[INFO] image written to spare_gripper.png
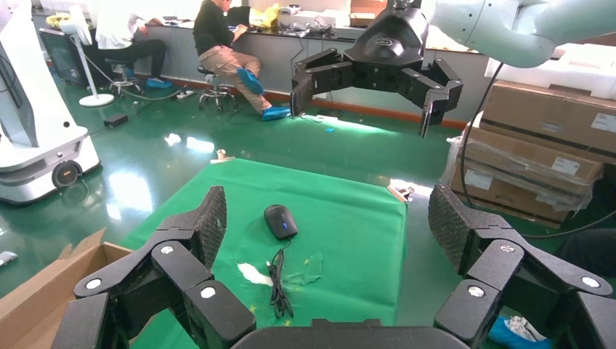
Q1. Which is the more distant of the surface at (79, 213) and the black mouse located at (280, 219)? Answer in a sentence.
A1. It would be the surface at (79, 213).

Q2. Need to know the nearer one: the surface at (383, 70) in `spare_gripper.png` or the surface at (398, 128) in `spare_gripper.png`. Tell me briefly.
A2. Closer: the surface at (383, 70) in `spare_gripper.png`

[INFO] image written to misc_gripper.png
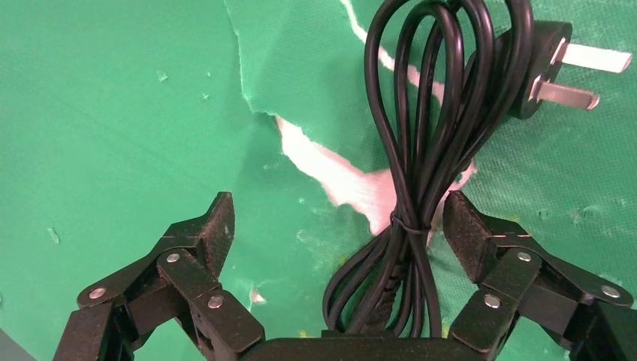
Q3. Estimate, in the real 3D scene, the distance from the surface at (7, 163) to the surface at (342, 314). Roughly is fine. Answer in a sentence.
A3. That's roughly 0.3 m.

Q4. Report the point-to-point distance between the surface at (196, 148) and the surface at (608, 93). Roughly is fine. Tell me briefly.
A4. Approximately 0.2 m.

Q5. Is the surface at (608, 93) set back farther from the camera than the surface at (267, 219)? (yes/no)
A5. No

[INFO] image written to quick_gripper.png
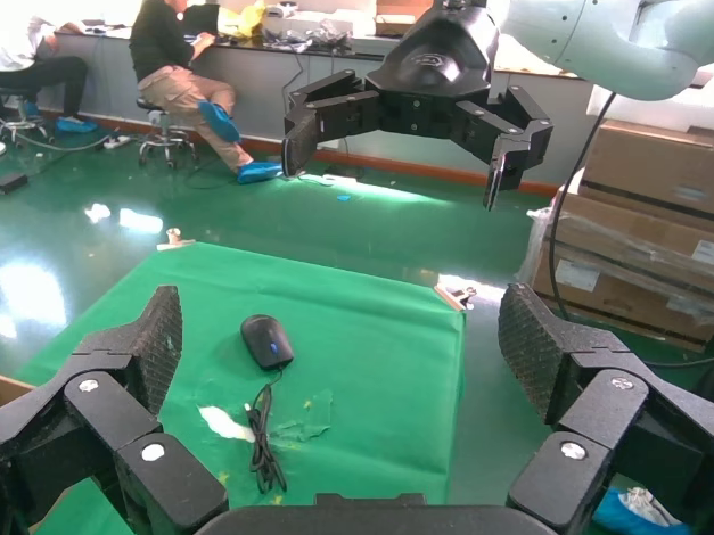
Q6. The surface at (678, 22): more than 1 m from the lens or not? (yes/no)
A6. No

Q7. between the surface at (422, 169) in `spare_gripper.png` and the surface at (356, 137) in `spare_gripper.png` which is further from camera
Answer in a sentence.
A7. That's the surface at (356, 137) in `spare_gripper.png`.

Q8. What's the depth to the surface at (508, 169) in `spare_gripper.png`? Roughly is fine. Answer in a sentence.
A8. It's roughly 1.7 m from the lens.

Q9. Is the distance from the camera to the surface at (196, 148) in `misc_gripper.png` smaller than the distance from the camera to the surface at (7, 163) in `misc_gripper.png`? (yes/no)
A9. Yes

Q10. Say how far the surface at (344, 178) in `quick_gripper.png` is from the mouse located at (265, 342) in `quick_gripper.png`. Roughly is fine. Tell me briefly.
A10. Estimated: 2.2 m.

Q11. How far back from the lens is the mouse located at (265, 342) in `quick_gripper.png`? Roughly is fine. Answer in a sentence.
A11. The camera is 0.7 m from the mouse located at (265, 342) in `quick_gripper.png`.

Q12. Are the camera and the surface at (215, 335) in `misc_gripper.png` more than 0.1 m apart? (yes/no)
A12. No

